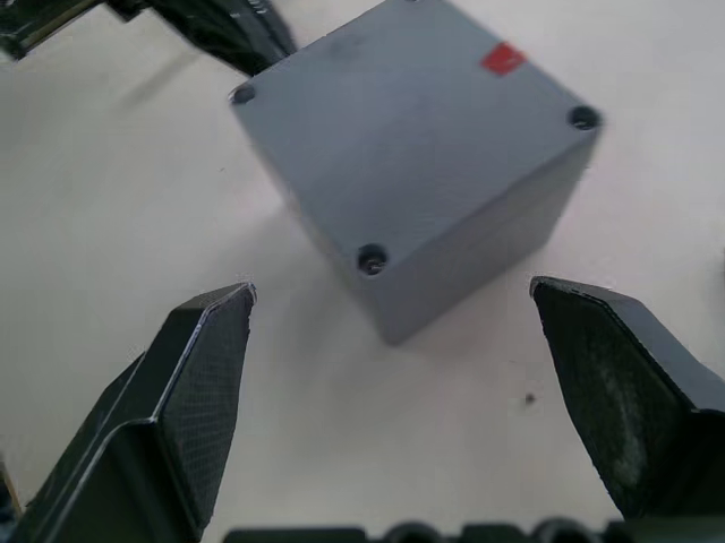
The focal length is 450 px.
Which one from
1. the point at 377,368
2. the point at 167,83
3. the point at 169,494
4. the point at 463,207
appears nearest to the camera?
the point at 169,494

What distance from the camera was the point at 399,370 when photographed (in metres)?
0.146

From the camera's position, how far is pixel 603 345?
0.075 meters

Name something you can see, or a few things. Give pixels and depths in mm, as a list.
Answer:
- lid [398,136]: 117 mm

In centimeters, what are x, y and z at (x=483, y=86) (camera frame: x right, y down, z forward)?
(3.3, -4.9, 11.9)

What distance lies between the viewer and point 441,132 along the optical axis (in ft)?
0.378

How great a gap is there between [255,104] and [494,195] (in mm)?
75

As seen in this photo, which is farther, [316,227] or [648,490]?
[316,227]

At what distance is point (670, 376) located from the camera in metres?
0.061

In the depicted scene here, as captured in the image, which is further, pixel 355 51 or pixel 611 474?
pixel 355 51

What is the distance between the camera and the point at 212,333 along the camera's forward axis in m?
0.076

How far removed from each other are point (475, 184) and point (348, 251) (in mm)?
35

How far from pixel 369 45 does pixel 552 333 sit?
0.320ft

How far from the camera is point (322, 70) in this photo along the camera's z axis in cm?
13.3

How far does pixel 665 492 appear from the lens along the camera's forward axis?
0.063 m

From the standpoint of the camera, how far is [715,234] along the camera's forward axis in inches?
5.93

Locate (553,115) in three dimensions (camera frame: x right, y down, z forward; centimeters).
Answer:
(4.8, -3.8, 11.1)

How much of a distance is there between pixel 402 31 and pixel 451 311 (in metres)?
0.090
